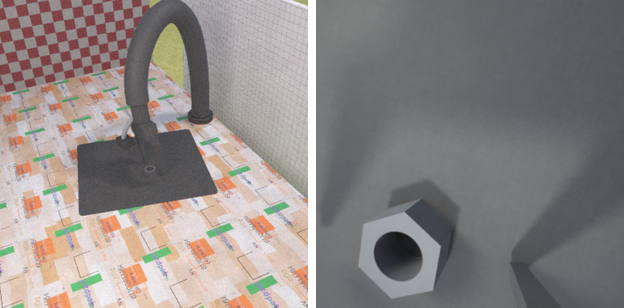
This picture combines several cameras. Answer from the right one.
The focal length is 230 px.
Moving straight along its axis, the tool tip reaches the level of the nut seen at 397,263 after 6 millimeters.
